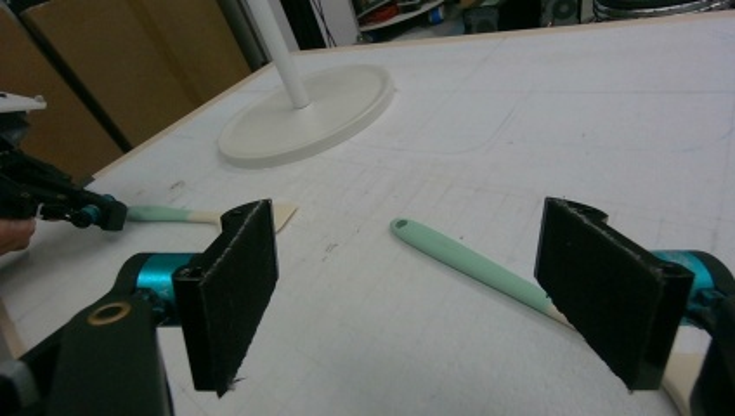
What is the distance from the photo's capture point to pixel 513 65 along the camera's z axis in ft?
1.212

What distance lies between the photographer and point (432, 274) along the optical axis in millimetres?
204

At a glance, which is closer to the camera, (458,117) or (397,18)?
(458,117)

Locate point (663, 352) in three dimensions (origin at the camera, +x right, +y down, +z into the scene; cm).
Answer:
(5.3, 2.6, 6.7)

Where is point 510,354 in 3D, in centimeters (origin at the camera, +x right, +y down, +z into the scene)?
(6.0, 6.2, 15.9)

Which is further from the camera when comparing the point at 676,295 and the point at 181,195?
the point at 181,195

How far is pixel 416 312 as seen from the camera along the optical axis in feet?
0.617

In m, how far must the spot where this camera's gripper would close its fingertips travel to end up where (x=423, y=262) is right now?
0.105

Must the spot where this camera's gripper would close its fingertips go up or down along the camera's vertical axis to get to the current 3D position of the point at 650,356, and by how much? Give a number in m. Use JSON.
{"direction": "down", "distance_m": 0.020}

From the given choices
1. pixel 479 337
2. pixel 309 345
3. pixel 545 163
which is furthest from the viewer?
pixel 545 163

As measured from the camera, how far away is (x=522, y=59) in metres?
0.373

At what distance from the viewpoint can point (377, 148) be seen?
327mm

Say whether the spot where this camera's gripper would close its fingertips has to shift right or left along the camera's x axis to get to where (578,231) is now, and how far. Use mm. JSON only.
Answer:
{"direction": "right", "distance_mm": 40}

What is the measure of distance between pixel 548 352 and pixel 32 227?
1.299 feet

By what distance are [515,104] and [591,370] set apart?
225 mm

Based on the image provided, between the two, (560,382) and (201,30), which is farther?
(201,30)

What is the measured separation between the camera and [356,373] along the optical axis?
174mm

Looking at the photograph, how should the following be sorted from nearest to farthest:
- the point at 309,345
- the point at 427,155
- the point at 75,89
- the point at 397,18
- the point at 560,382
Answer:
the point at 560,382
the point at 309,345
the point at 427,155
the point at 75,89
the point at 397,18

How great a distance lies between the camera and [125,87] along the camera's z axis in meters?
1.676

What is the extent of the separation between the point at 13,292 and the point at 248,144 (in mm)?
245

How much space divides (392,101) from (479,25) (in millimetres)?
1447

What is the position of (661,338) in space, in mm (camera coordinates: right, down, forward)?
(52, 23, 66)

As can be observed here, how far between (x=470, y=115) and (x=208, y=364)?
29.9 centimetres

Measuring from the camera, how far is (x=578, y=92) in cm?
29.6

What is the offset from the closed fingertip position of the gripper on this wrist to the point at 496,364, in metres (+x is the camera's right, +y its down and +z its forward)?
(0.045, 0.059, 0.045)

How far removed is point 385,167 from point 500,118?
3.95 inches

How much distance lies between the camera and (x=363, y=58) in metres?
0.536
